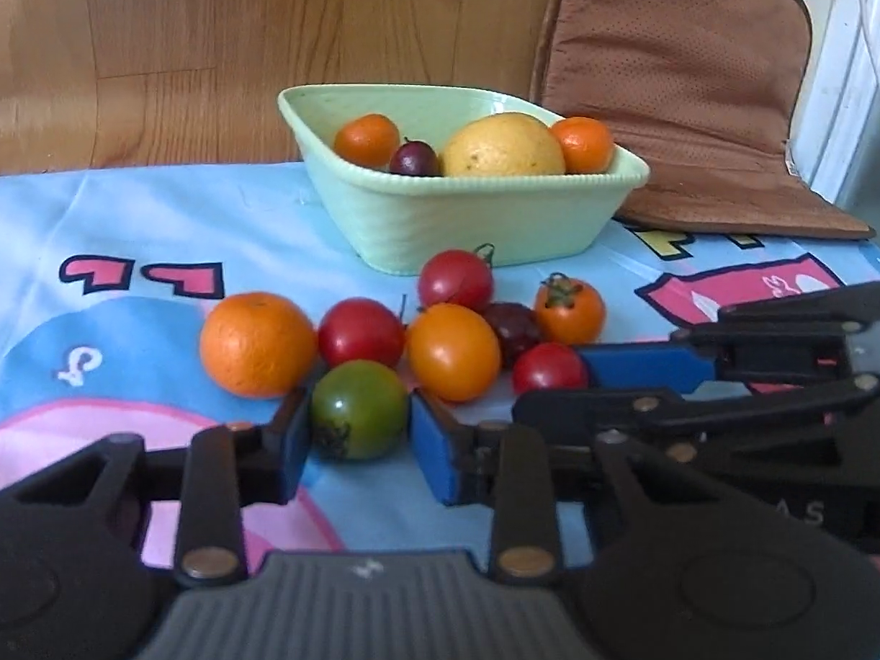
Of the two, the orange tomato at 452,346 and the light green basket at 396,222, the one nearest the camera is the orange tomato.
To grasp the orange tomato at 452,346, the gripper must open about 30 millimeters.
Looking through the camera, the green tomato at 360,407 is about 139 millimeters away.
